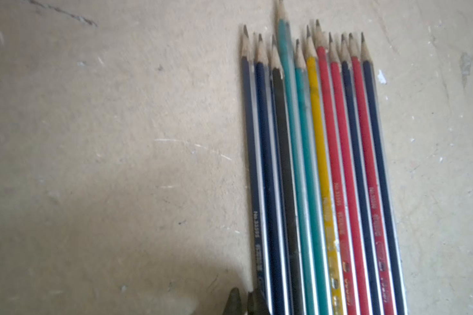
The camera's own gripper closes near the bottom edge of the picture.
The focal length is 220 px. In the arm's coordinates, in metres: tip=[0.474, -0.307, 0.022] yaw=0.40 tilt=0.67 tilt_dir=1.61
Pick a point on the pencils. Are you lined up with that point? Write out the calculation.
Pencils: pixel (327, 206)
Where the gripper would land if lowered vertically: (242, 298)
Offset right in the picture ~ 0.045 m
Offset up in the picture ~ 0.040 m
Picture right, in the arm's axes = (cos(yaw), sin(yaw)) = (cos(0.40), sin(0.40)) = (0.921, 0.389)
Picture up, in the arm's axes = (-sin(yaw), cos(yaw)) = (-0.389, 0.921)
Move = offset right * picture right + offset up * picture up = 0.045 * (0.921, 0.389) + 0.040 * (-0.389, 0.921) = (0.026, 0.054) m
Goal = tip + move = (0.474, -0.307) + (0.026, 0.054) = (0.500, -0.253) m
Length of the move = sqrt(0.026**2 + 0.054**2) = 0.060 m
Lined up (within 0.02 m)? 0.060 >= 0.02, so no
